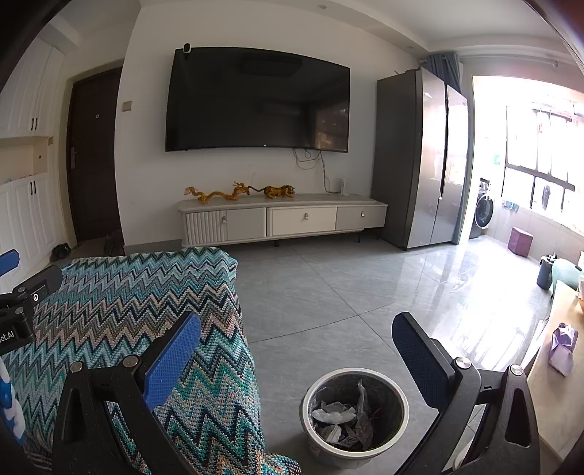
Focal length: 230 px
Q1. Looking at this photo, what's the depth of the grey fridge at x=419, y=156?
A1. That's 161 cm.

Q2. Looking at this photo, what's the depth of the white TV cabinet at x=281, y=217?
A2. That's 171 cm.

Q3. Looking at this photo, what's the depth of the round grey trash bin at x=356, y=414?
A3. That's 43 cm.

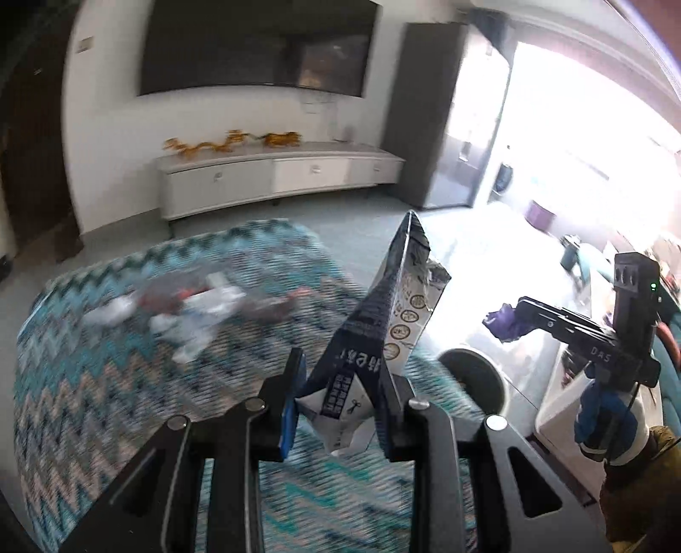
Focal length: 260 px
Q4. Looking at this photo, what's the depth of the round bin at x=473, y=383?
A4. That's 63 cm.

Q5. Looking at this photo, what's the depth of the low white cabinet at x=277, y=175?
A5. That's 144 cm.

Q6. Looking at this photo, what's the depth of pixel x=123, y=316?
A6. That's 26 cm.

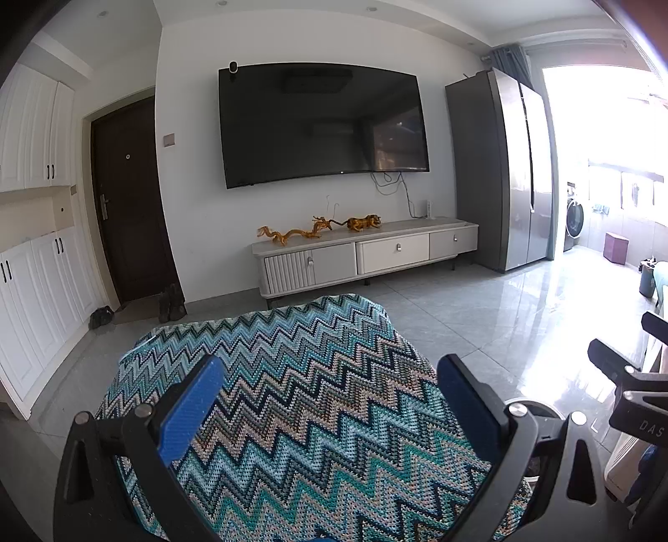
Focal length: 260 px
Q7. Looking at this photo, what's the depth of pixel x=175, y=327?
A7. That's 56 cm.

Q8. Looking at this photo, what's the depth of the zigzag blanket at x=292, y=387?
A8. That's 37 cm.

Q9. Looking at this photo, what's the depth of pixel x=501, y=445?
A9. That's 5 cm.

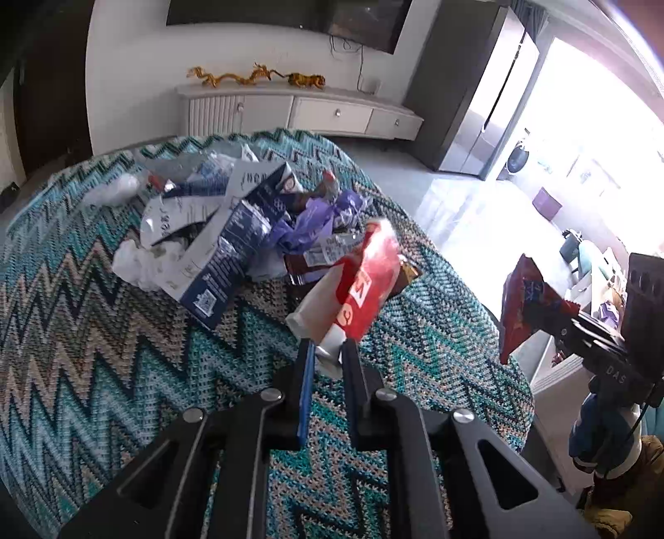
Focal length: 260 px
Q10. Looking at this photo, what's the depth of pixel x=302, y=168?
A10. That's 35 cm.

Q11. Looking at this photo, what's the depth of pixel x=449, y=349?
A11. That's 21 cm.

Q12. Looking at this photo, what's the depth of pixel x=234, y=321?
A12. That's 18 cm.

